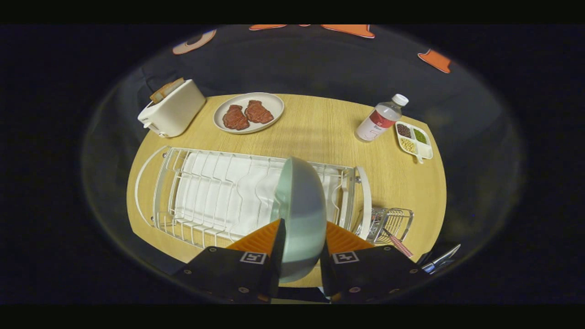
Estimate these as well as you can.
* **more distant of the surface at (203, 163) / the surface at (263, 262):** The surface at (203, 163).
* **more distant of the surface at (235, 197) / the surface at (225, 118):** The surface at (225, 118).
* **more distant of the surface at (411, 203) / the surface at (399, 138):** The surface at (399, 138).
* **straight-line distance the surface at (403, 84) to the surface at (411, 203):** 43 cm.
* **the surface at (399, 138) distance from the surface at (225, 118):** 50 cm.
* **est. distance the surface at (263, 262) to the surface at (235, 197):** 25 cm.
